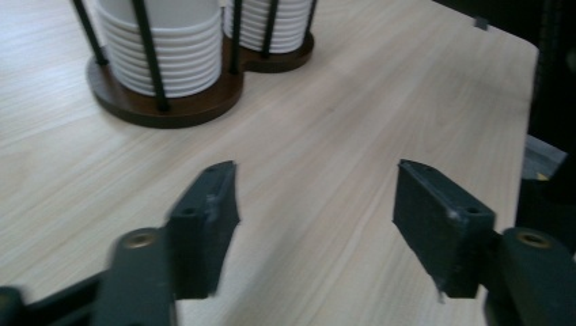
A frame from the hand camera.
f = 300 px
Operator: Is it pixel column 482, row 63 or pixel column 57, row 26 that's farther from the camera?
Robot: pixel column 482, row 63
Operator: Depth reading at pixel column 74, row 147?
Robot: 0.168 m
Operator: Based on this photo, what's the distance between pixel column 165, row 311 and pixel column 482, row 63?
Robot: 0.448 m
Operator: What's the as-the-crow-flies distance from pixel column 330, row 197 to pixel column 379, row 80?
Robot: 0.157 m
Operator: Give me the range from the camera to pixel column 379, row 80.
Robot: 0.284 m
